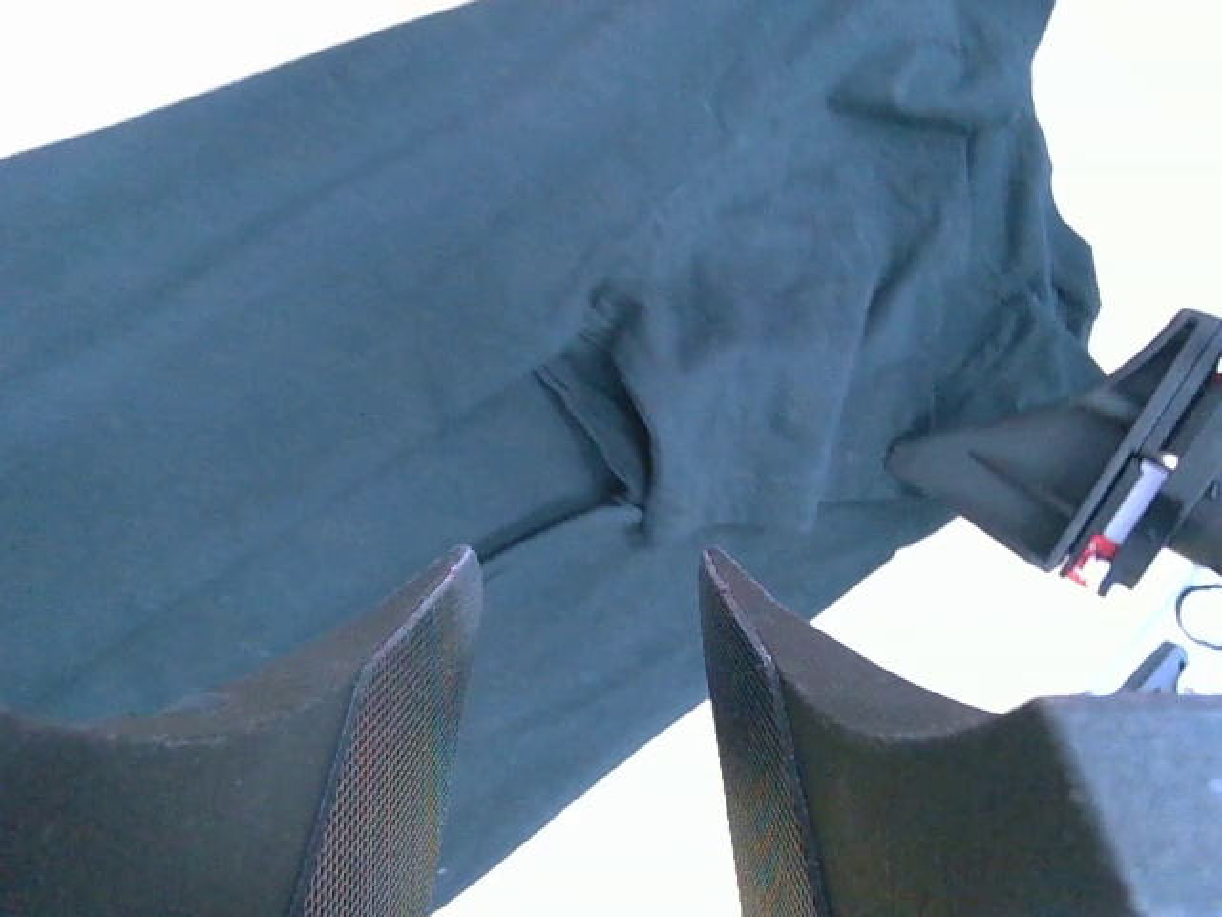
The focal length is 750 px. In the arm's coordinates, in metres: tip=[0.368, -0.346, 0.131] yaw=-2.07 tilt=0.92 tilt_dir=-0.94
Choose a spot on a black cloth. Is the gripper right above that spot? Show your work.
Black cloth: at (770, 243)
Spot straight below the gripper: (437, 506)
Offset right in the image ≈ 0.130 m
Offset up in the image ≈ 0.095 m
Image right, in the arm's axes = (cos(yaw), sin(yaw)) = (cos(-2.07), sin(-2.07)) = (-0.479, -0.878)
Image up, in the arm's axes = (-sin(yaw), cos(yaw)) = (0.878, -0.479)
Move = offset right × image right + offset up × image up = 0.130 × (-0.479, -0.878) + 0.095 × (0.878, -0.479) = (0.021, -0.160) m
Goal = tip + move = (0.368, -0.346) + (0.021, -0.160) = (0.389, -0.506) m
Distance to move = √(0.021² + (-0.160)²) = 0.161 m
Lined up (within 0.02 m)? 0.161 ≥ 0.02, so no
